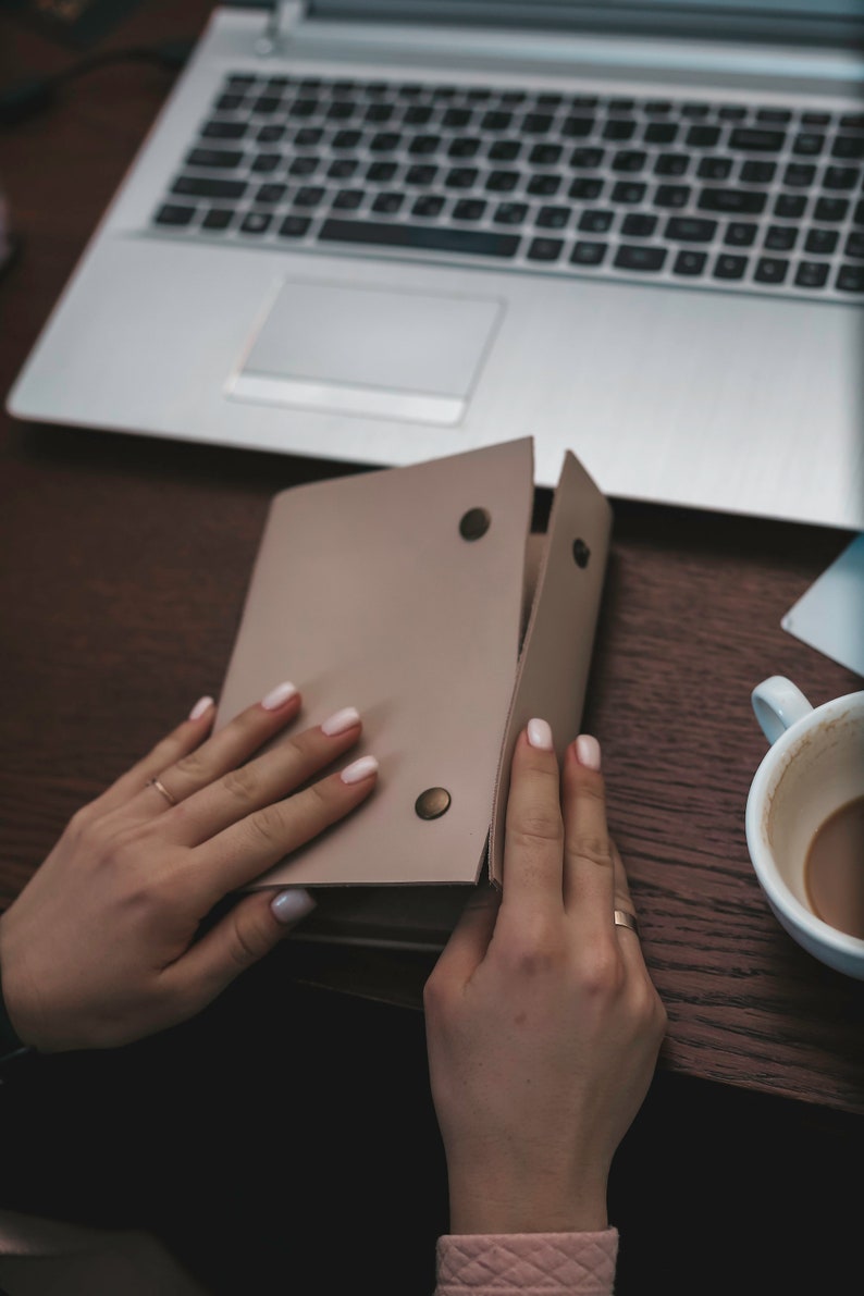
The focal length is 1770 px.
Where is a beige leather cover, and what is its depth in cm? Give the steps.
Pixel: (422, 644)
Edge pixels: (368, 886), (477, 449)
Size in the image = √((477 − 368)² + (886 − 449)²) = 450 px
Physical size ≈ 16.8 cm
Depth = focal length × physical size / size in the image = 1770 × 16.8 / 450 = 66.1 cm
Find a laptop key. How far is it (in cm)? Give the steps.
Pixel: (417, 236)
Edge pixels: (319, 231), (518, 246)
Size in the image = √((518 − 319)² + (246 − 231)²) = 200 px
Physical size ≈ 9.5 cm
Depth = focal length × physical size / size in the image = 1770 × 9.5 / 200 = 84.1 cm
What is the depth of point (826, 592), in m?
0.709
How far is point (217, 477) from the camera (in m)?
0.823
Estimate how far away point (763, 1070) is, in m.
0.608
